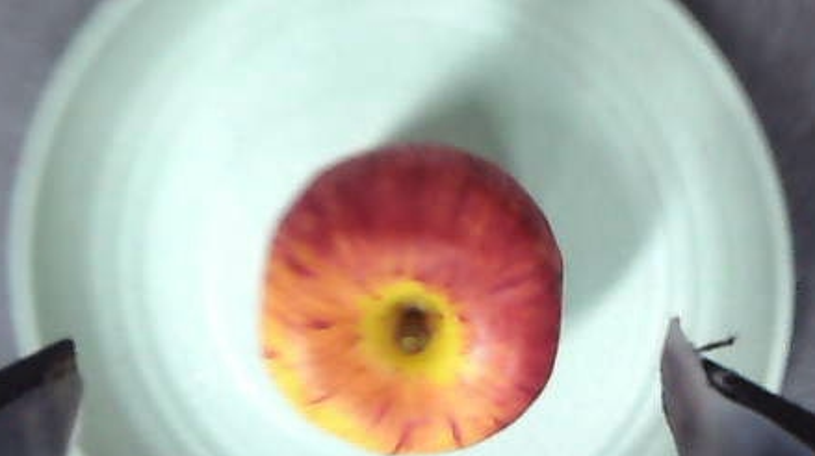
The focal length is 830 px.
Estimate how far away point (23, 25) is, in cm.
24.7
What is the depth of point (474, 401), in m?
0.175
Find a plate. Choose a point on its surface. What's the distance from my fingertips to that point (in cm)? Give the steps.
Where the fingertips would meet: at (379, 364), depth ≈ 13.4 cm
Plate: at (335, 19), depth ≈ 22.7 cm
Ahead = object depth - fingertip depth = 22.7 - 13.4 = 9.3 cm
Right of the fingertips ≈ -1.2 cm
Down from the fingertips ≈ -7.6 cm
Total distance = √(ahead² + right² + down²) = √(9.3² + (-1.2)² + (-7.6)²) = 12.1 cm
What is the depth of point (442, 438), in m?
0.178
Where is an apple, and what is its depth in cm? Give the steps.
Position in the image: (413, 297)
Edges: (412, 145), (412, 453)
Size in pixels = 453 - 145 = 308 px
Physical size ≈ 6.6 cm
Distance from the camera = focal length · physical size / size in pixels = 830 · 6.6 / 308 = 17.8 cm
